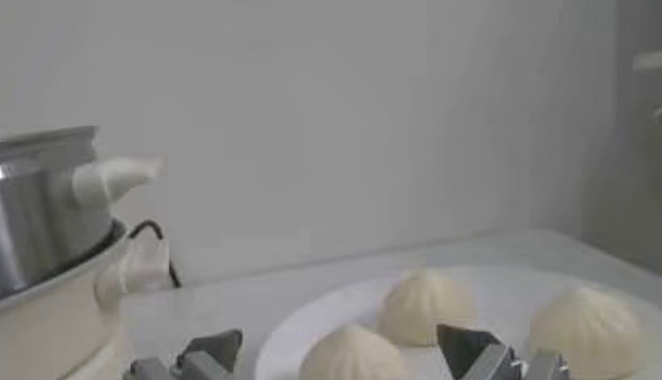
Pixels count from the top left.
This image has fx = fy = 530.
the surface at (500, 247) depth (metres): 0.69
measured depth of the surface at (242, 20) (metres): 0.67
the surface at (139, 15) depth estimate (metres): 0.64
